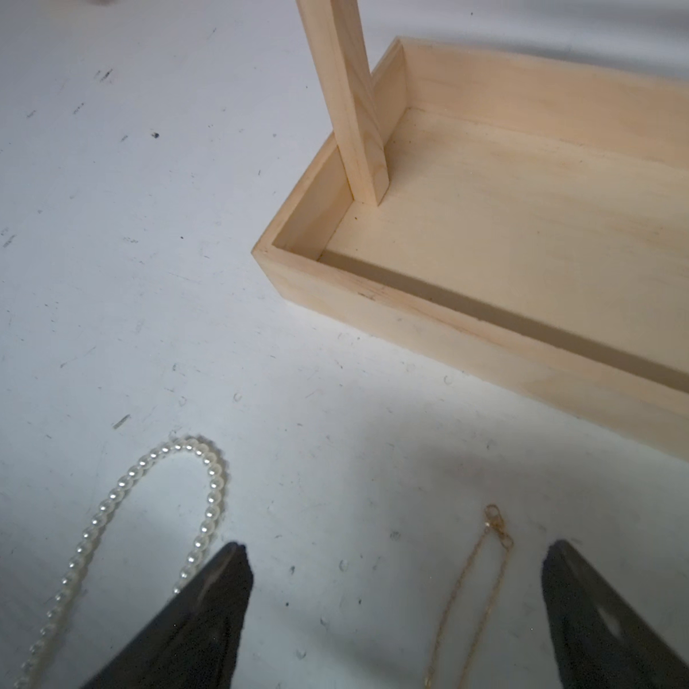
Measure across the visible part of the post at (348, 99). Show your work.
True span ≈ 2.0 cm
Edges: (327, 105), (372, 93)
Span in pixels = √((372 - 327)² + (105 - 93)²) = 47 px
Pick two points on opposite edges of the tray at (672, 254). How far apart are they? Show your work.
True span ≈ 15.6 cm
Edges: (596, 421), (667, 79)
Span in pixels = √((667 - 596)² + (421 - 79)²) = 349 px
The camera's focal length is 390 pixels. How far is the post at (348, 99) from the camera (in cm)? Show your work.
Distance = focal length · true span / span in pixels = 390 · 2.0 / 47 = 16.6 cm
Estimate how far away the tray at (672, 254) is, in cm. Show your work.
Distance = focal length · true span / span in pixels = 390 · 15.6 / 349 = 17.4 cm
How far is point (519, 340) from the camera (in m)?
0.137
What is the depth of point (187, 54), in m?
0.306
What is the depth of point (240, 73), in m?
0.286
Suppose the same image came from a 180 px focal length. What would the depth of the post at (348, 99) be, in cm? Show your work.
Distance = focal length · true span / span in pixels = 180 · 2.0 / 47 = 7.7 cm
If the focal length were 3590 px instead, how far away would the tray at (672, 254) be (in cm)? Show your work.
Distance = focal length · true span / span in pixels = 3590 · 15.6 / 349 = 160.5 cm
